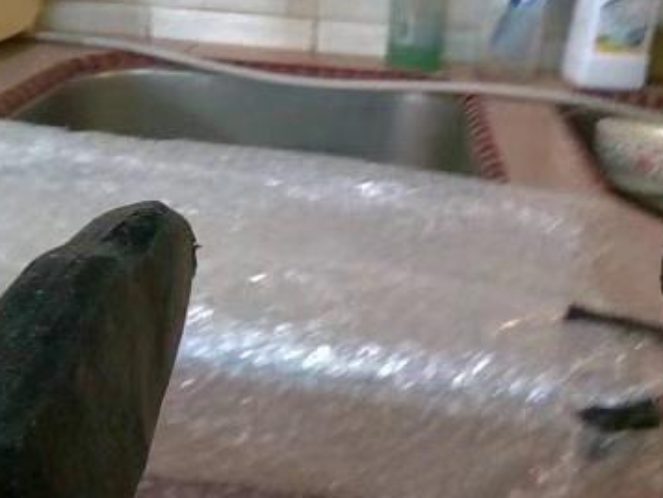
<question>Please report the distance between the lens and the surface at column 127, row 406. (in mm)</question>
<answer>Approx. 80 millimetres</answer>
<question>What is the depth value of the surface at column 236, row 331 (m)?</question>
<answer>Approx. 0.322 metres</answer>
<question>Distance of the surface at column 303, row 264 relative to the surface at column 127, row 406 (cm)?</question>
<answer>Approx. 27.8 centimetres</answer>
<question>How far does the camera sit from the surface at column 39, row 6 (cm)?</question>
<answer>Approx. 82.6 centimetres</answer>
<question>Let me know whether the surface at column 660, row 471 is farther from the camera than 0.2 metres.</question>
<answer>Yes</answer>
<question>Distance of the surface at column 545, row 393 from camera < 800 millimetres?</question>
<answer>Yes</answer>
